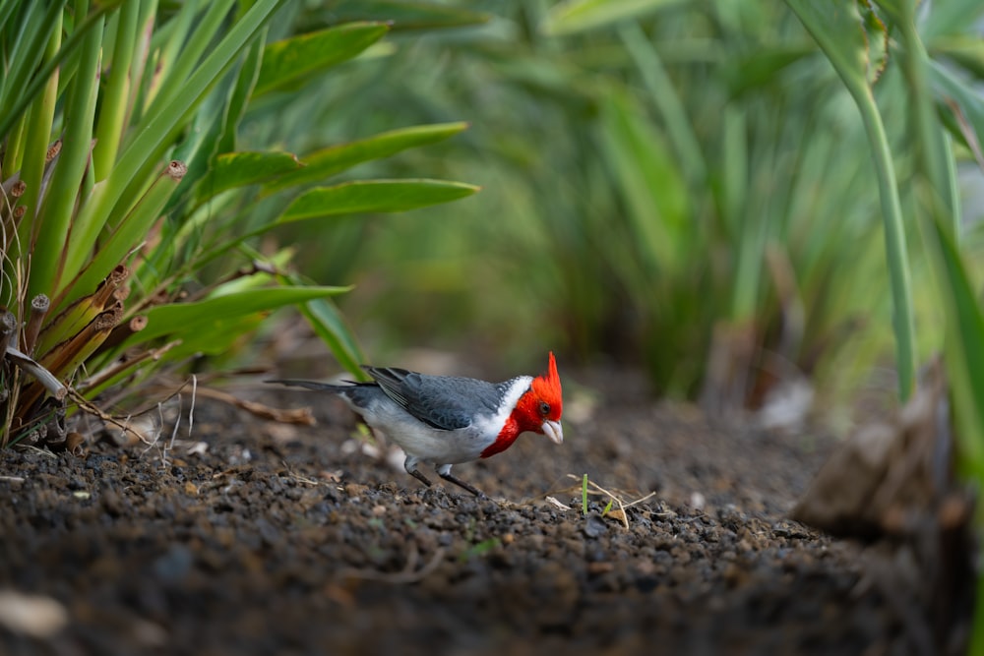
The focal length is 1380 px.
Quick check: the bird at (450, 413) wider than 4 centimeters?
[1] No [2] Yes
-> 2
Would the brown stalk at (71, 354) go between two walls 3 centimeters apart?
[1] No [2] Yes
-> 2
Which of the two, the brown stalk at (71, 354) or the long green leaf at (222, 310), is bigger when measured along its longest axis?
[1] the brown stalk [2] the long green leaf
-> 2
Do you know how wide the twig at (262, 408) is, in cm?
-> 0.9 centimeters.
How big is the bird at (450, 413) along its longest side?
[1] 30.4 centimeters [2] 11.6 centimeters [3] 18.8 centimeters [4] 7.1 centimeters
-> 3
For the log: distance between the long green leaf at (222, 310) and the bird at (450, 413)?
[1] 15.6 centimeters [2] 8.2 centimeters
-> 1
